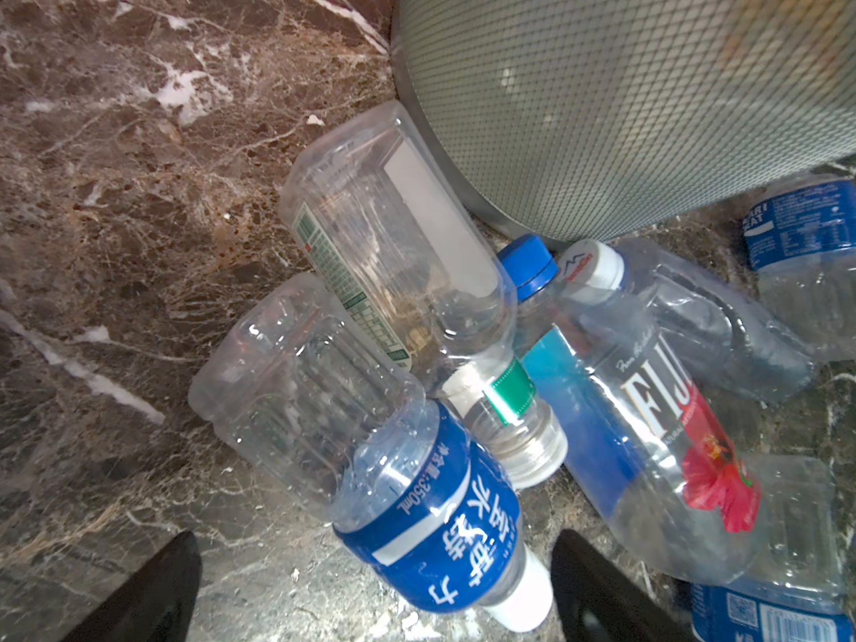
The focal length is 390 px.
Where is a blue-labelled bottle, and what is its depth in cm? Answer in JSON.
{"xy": [298, 389], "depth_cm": 12.3}
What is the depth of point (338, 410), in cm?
12.7
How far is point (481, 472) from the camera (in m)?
0.140
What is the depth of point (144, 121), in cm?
17.5
